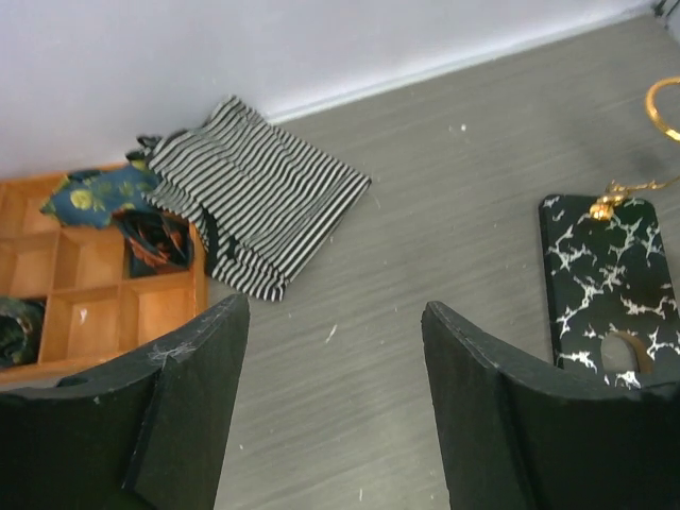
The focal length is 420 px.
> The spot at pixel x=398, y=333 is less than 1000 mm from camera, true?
yep
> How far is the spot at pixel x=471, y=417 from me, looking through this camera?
~94 mm
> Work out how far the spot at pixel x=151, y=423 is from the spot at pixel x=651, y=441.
~73 mm
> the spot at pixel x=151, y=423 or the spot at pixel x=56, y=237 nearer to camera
the spot at pixel x=151, y=423
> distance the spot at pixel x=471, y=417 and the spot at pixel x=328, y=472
~401 mm
